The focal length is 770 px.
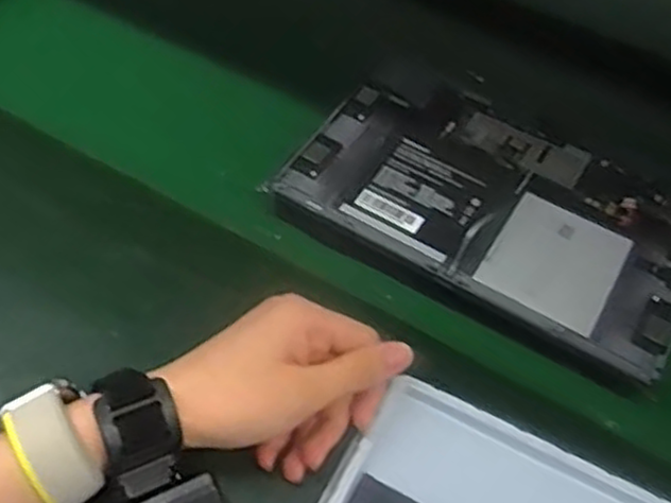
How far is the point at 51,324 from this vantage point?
44.2 centimetres

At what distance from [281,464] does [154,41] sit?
0.361 m

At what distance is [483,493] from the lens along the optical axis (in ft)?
1.281

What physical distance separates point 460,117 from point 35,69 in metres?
0.314

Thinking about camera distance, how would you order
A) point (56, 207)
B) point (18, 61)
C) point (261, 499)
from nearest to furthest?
point (261, 499), point (56, 207), point (18, 61)

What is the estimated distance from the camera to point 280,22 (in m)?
0.687

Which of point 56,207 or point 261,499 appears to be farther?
point 56,207

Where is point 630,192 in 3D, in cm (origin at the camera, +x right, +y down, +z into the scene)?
(19.1, -3.8, 51.0)

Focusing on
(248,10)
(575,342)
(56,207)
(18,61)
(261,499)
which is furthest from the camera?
(248,10)

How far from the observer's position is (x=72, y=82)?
22.00 inches

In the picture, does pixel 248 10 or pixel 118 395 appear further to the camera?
pixel 248 10

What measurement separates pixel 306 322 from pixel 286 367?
27 mm

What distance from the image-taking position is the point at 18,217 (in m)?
0.481

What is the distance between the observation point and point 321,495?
38.7 cm

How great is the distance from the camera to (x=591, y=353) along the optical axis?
1.441 ft

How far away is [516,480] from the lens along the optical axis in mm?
394

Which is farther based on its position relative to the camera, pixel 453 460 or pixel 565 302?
pixel 565 302

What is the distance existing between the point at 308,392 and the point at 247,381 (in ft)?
0.099

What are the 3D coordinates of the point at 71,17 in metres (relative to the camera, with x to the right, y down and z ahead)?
(-0.208, -0.184, 0.595)

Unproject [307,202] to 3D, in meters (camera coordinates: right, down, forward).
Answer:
(-0.018, -0.031, 0.489)

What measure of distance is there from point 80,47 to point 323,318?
0.330 m

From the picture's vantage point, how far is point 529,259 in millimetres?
473

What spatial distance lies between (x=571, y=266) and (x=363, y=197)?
0.133m
